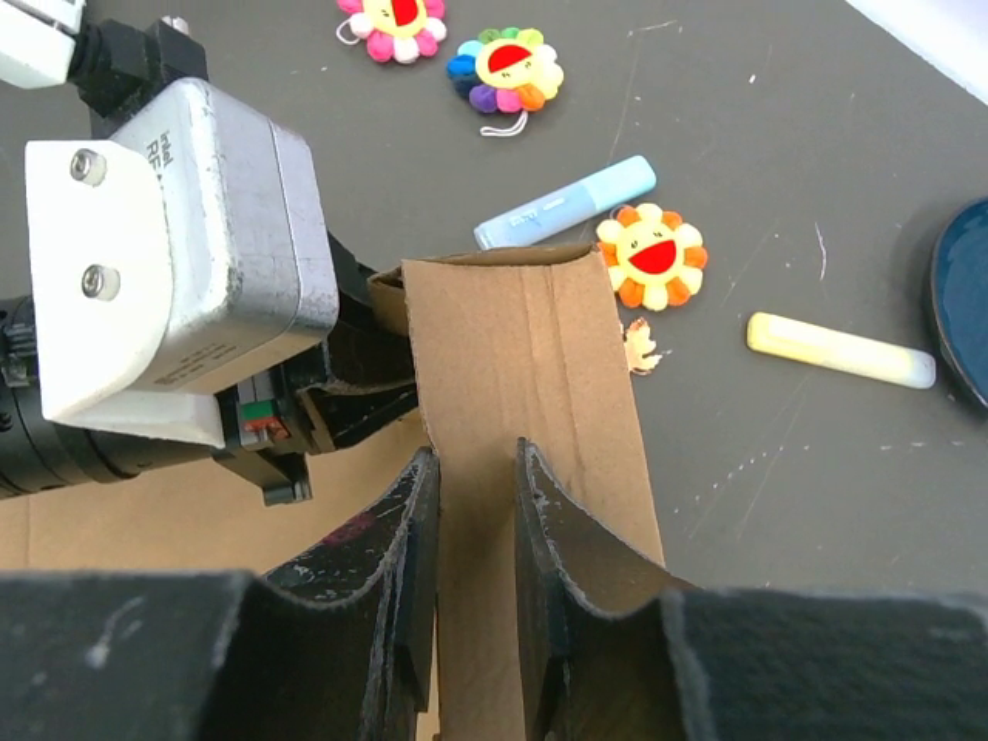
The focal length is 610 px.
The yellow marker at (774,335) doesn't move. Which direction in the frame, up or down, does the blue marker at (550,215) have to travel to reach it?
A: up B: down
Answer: B
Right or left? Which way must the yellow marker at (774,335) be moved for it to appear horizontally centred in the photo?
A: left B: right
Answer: A
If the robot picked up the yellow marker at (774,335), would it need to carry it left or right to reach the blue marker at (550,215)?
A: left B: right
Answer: A
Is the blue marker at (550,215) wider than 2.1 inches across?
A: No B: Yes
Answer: A
